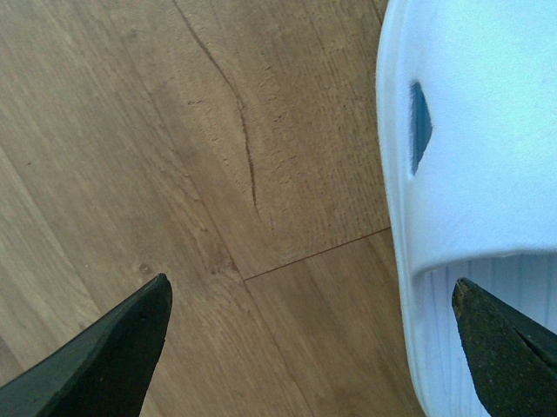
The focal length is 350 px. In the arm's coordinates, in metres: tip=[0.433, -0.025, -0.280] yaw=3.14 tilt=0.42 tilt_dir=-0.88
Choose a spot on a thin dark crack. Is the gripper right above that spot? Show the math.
Thin dark crack: pixel (249, 155)
Spot straight below the gripper: (333, 234)
Gap right in the picture ≈ -0.040 m
Gap up in the picture ≈ 0.035 m
Picture right, in the arm's axes = (cos(yaw), sin(yaw)) = (cos(3.14), sin(3.14)) = (-1.000, 0.002)
Picture up, in the arm's axes = (-sin(yaw), cos(yaw)) = (-0.002, -1.000)
Move = gap right × picture right + gap up × picture up = -0.040 × (-1.000, 0.002) + 0.035 × (-0.002, -1.000) = (0.040, -0.035) m
New position = tip + move = (0.433, -0.025) + (0.040, -0.035) = (0.473, -0.060) m
Distance to move = √(0.040² + (-0.035)²) = 0.053 m
Lined up (within 0.02 m)? 0.053 ≥ 0.02, so no
